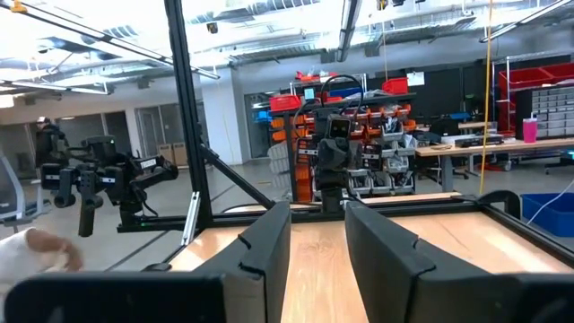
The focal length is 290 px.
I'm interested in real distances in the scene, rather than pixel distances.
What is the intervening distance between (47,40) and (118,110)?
1.40 meters

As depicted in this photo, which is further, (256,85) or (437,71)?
(256,85)

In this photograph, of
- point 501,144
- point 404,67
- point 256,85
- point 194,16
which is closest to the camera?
point 501,144

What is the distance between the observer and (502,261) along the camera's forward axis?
0.49m

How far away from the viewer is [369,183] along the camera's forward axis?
2398 millimetres

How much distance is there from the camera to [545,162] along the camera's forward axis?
4.01 meters

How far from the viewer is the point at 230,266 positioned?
0.197 ft

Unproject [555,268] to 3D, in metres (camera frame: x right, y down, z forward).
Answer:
(0.421, 0.166, 0.453)

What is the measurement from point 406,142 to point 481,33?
363.8 cm

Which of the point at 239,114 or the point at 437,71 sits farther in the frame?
the point at 239,114

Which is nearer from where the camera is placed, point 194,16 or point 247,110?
point 194,16

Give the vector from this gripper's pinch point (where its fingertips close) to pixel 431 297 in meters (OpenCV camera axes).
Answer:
(0.016, 0.006, -0.057)

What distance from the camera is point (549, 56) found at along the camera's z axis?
13.435 ft

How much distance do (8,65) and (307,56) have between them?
4674 millimetres

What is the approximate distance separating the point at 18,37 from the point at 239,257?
5326 millimetres

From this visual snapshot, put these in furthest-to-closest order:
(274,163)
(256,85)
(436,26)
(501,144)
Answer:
1. (256,85)
2. (436,26)
3. (274,163)
4. (501,144)

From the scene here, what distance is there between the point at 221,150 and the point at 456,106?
12.563ft

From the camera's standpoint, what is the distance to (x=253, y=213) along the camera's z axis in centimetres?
84.3

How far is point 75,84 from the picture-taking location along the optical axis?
504.4 centimetres

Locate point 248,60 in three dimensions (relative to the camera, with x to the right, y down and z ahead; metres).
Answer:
(-0.700, -1.829, 5.171)

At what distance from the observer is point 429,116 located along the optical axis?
3.88 metres

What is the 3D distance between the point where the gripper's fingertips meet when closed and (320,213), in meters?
0.68

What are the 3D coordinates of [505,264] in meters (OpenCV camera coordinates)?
(0.362, 0.168, 0.480)

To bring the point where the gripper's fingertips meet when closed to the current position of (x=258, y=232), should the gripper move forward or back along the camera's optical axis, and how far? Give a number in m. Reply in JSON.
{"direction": "back", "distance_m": 0.032}

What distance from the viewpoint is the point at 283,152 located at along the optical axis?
2830 mm

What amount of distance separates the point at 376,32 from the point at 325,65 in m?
0.98

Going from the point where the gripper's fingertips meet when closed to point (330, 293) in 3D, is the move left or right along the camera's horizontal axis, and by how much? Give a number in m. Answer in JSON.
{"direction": "right", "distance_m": 0.056}
